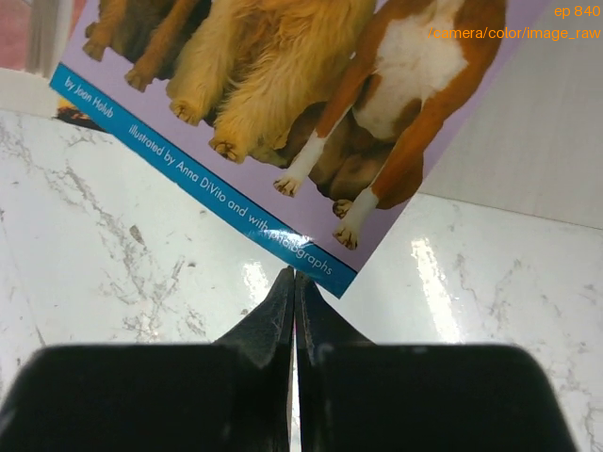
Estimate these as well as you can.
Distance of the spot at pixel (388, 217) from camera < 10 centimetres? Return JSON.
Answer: {"answer": false}
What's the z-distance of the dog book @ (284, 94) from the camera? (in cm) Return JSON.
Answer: {"answer_cm": 13.2}
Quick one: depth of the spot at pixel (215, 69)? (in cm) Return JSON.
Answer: {"answer_cm": 13.8}
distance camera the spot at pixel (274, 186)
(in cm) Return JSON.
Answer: {"answer_cm": 13.3}
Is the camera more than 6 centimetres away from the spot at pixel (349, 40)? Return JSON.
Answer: {"answer": true}
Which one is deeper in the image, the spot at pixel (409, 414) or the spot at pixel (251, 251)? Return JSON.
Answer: {"answer": "spot at pixel (251, 251)"}
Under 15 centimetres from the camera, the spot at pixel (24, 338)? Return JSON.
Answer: {"answer": false}
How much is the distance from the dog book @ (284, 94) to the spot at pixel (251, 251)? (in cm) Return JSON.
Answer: {"answer_cm": 13.2}
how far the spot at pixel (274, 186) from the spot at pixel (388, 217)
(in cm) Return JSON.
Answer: {"answer_cm": 4.2}
